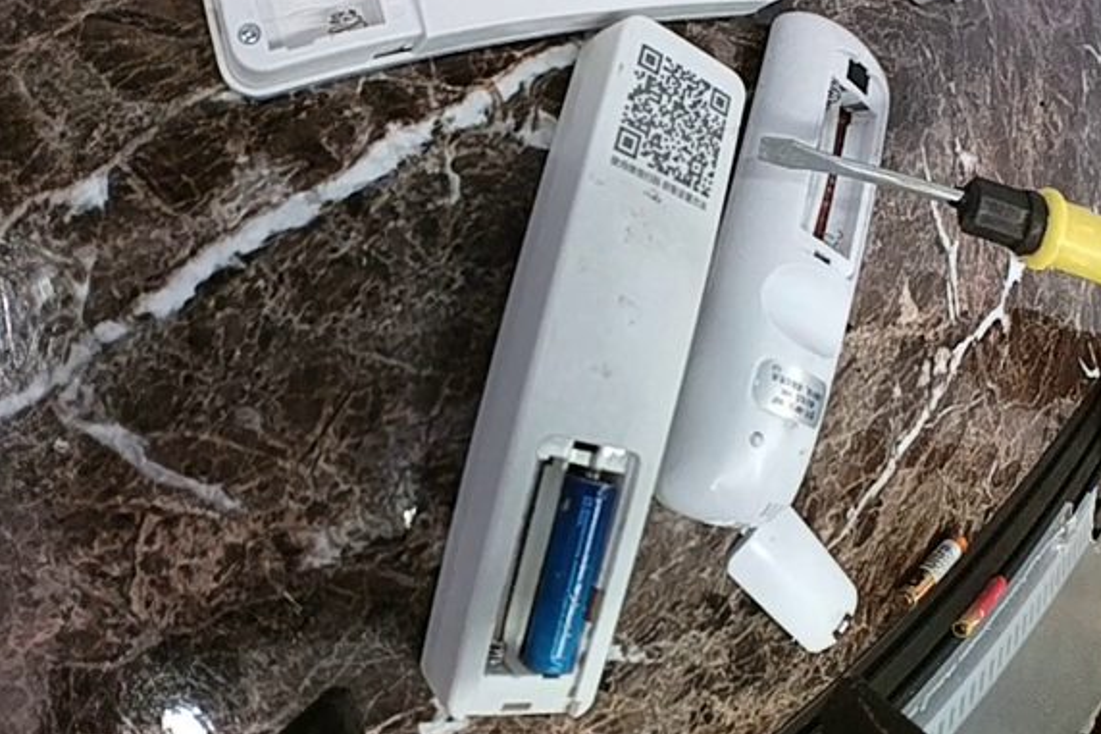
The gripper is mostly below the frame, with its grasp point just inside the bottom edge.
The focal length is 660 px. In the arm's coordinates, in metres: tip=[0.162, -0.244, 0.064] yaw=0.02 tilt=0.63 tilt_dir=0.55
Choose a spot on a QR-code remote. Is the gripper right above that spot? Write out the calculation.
QR-code remote: at (670, 130)
Spot straight below the gripper: (501, 635)
Gap right in the image ≈ 0.040 m
Gap up in the image ≈ 0.098 m
Image right, in the arm's axes = (cos(yaw), sin(yaw)) = (cos(0.02), sin(0.02)) = (1.000, 0.020)
Image up, in the arm's axes = (-sin(yaw), cos(yaw)) = (-0.020, 1.000)
Move = gap right × image right + gap up × image up = 0.040 × (1.000, 0.020) + 0.098 × (-0.020, 1.000) = (0.038, 0.099) m
Goal = tip + move = (0.162, -0.244) + (0.038, 0.099) = (0.200, -0.145) m
Length of the move = √(0.038² + 0.099²) = 0.106 m
Lined up (within 0.02 m)? 0.106 ≥ 0.02, so no
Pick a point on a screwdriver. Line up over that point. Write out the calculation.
Screwdriver: at (1040, 226)
Spot straight below the gripper: (501, 635)
Gap right in the image ≈ 0.103 m
Gap up in the image ≈ 0.081 m
Image right, in the arm's axes = (cos(yaw), sin(yaw)) = (cos(0.02), sin(0.02)) = (1.000, 0.020)
Image up, in the arm's axes = (-sin(yaw), cos(yaw)) = (-0.020, 1.000)
Move = gap right × image right + gap up × image up = 0.103 × (1.000, 0.020) + 0.081 × (-0.020, 1.000) = (0.101, 0.083) m
Goal = tip + move = (0.162, -0.244) + (0.101, 0.083) = (0.263, -0.161) m
Length of the move = √(0.101² + 0.083²) = 0.131 m
Lined up already (within 0.02 m)? 0.131 ≥ 0.02, so no
